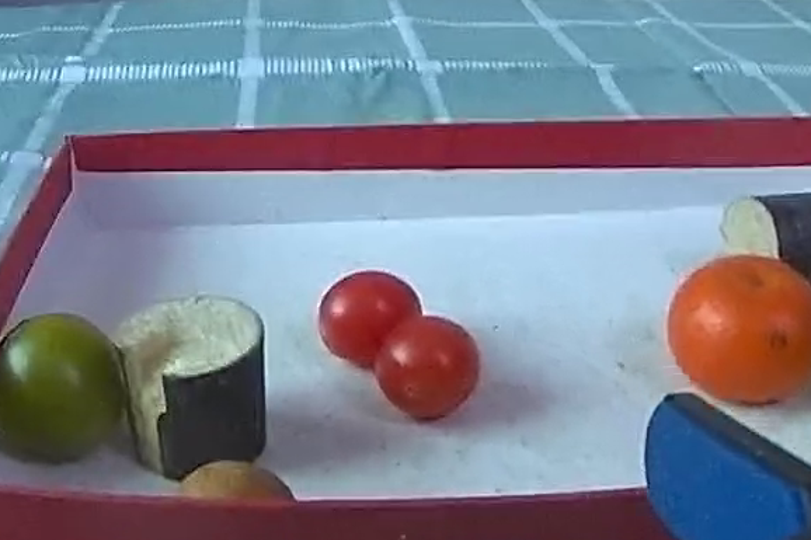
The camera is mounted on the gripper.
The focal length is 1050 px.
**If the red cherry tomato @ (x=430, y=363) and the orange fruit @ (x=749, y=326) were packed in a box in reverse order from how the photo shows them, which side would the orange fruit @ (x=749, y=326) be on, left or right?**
left

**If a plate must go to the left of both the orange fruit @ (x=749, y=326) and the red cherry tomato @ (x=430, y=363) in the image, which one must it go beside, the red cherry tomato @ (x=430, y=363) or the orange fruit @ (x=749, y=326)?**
the red cherry tomato

